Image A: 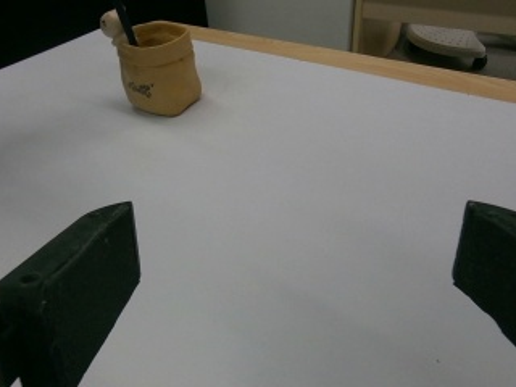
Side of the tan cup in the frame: left.
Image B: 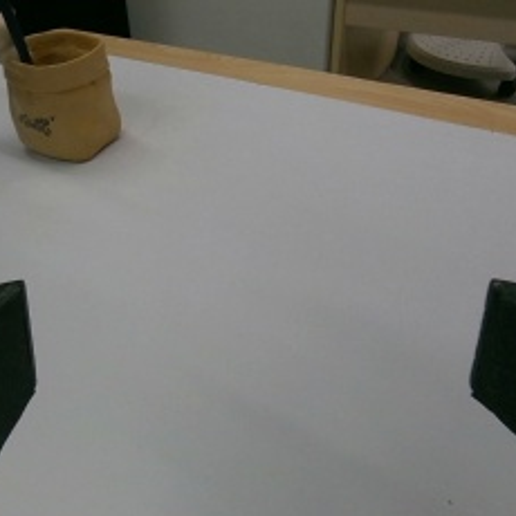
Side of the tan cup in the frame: left.
